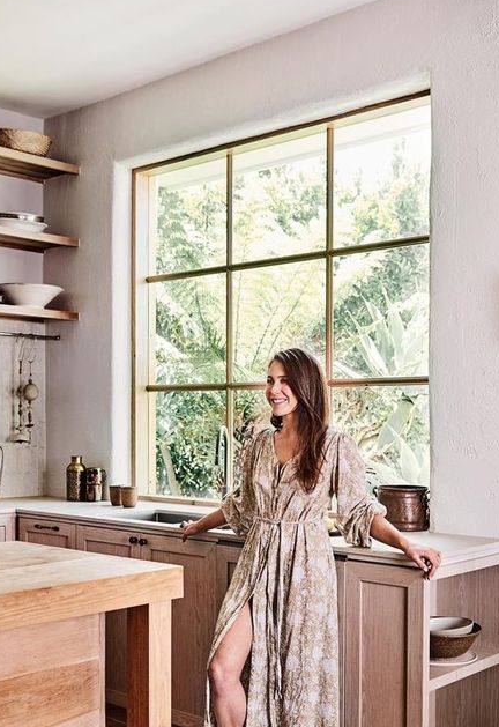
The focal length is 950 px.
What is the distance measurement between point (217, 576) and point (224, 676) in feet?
1.87

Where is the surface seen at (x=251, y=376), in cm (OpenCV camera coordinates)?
(1, 6, 448)

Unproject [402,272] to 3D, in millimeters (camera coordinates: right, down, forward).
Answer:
(637, -379, 3989)

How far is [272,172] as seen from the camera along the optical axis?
14.7 feet

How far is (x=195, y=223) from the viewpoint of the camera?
4.81 metres

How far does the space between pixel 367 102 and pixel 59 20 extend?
139cm

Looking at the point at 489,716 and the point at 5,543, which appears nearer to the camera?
the point at 5,543

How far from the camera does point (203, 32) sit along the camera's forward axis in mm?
4318

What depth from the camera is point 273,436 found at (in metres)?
3.42

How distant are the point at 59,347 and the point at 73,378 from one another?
222mm

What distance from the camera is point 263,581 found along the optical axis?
10.6 ft

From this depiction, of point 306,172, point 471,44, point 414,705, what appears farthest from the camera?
point 306,172

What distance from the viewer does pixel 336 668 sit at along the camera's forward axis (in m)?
3.20

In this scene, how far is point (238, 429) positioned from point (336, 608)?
1.35 m

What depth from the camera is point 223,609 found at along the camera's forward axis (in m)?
3.28

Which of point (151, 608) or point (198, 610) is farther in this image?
point (198, 610)

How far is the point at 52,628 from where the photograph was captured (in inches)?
94.4

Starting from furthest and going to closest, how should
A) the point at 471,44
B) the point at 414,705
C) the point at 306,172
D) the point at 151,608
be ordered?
the point at 306,172
the point at 471,44
the point at 414,705
the point at 151,608

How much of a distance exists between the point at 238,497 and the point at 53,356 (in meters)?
2.20

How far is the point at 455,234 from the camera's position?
3.70 m

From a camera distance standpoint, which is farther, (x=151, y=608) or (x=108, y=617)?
(x=108, y=617)

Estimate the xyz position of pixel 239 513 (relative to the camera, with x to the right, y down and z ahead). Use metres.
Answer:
(-0.04, 0.56, 3.50)

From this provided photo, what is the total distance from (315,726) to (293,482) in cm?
83
